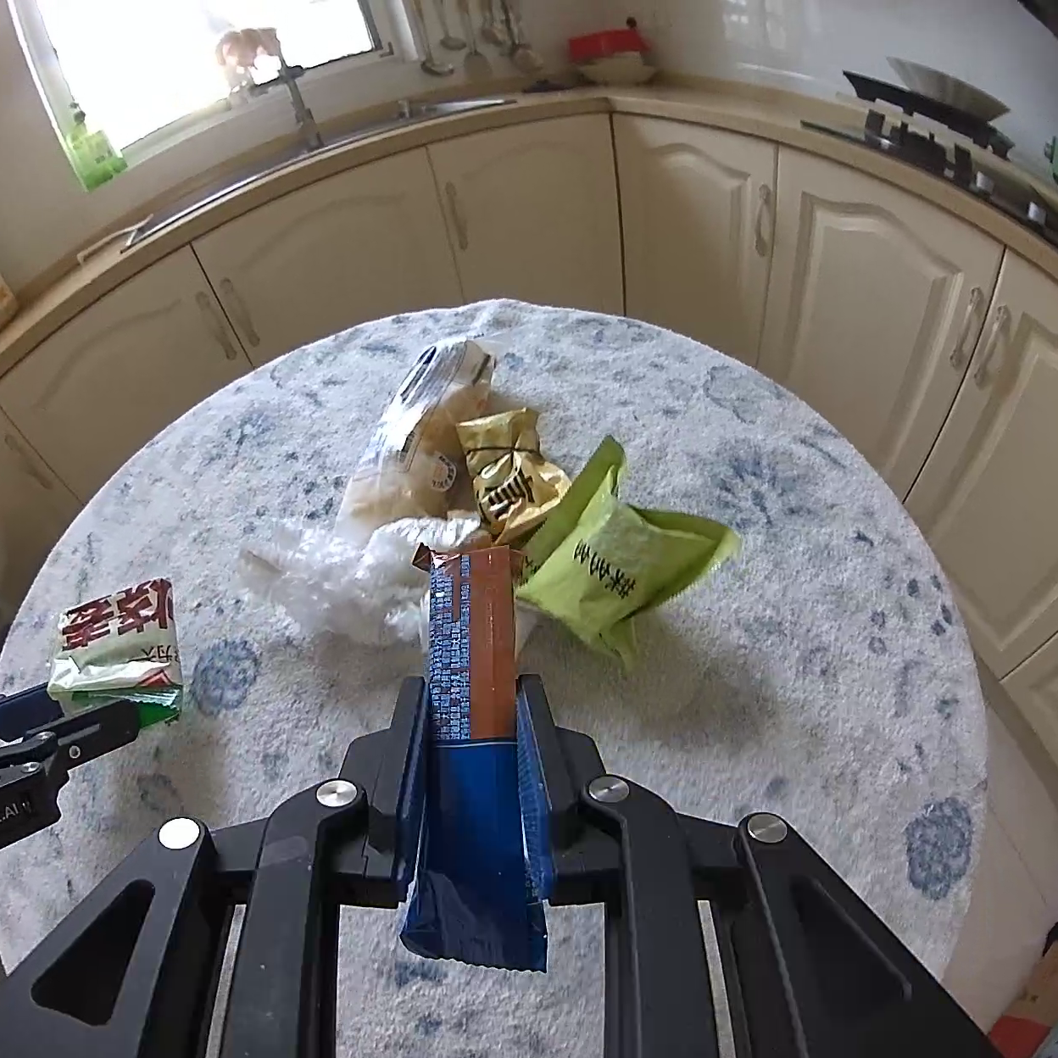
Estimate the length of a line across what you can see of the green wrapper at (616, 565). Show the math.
True size ≈ 5.0 cm
Edge pixels: (568, 628), (658, 510)
Apparent size = √((658 − 568)² + (628 − 510)²) = 148 px
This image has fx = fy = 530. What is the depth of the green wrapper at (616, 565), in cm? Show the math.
Distance = focal length × true size / apparent size = 530 × 5.0 / 148 = 17.9 cm
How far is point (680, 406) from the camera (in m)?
0.25
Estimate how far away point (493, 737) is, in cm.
10.2
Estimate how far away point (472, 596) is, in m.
0.12
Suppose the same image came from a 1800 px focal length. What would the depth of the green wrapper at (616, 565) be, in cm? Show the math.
Distance = focal length × true size / apparent size = 1800 × 5.0 / 148 = 60.8 cm
